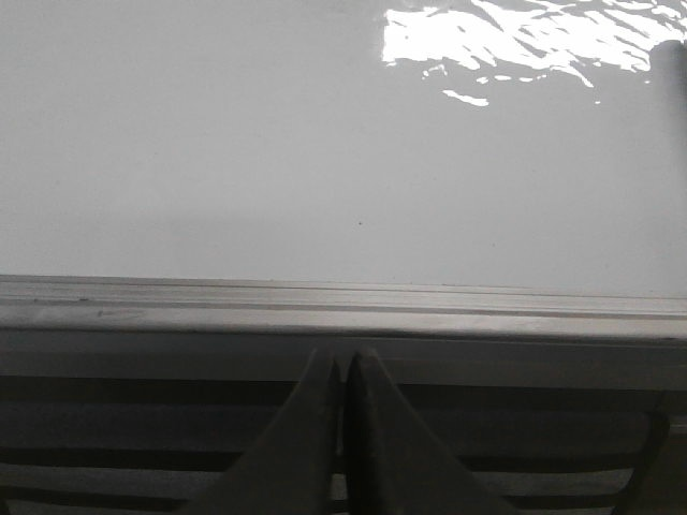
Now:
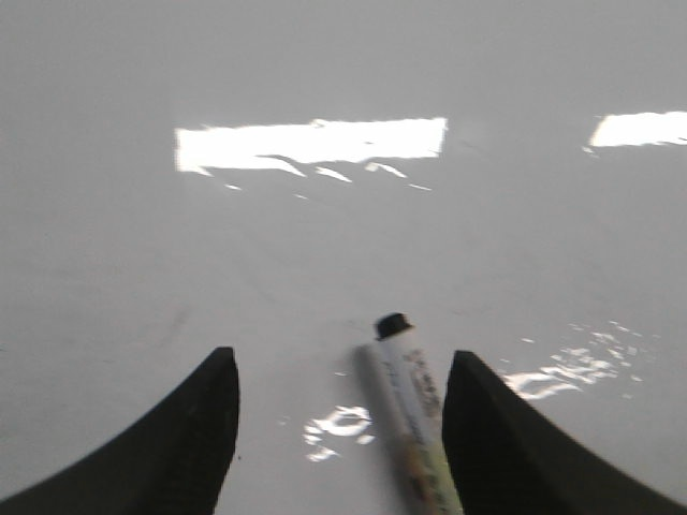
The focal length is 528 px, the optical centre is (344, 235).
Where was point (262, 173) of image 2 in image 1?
out of view
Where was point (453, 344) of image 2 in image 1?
out of view
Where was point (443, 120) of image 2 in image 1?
out of view
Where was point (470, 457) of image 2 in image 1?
on the gripper
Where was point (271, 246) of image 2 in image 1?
out of view
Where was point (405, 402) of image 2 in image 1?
out of view
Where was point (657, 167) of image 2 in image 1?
out of view
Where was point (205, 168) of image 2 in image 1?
out of view
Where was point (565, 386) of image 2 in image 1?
out of view
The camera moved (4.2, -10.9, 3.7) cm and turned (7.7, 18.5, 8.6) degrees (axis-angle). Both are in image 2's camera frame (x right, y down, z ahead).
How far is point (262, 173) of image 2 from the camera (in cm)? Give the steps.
In image 1: out of view, so can't triangulate
Depth by eye ≈ 21.8 cm
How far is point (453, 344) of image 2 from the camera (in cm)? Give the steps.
In image 1: out of view, so can't triangulate
Depth by eye ≈ 23.3 cm
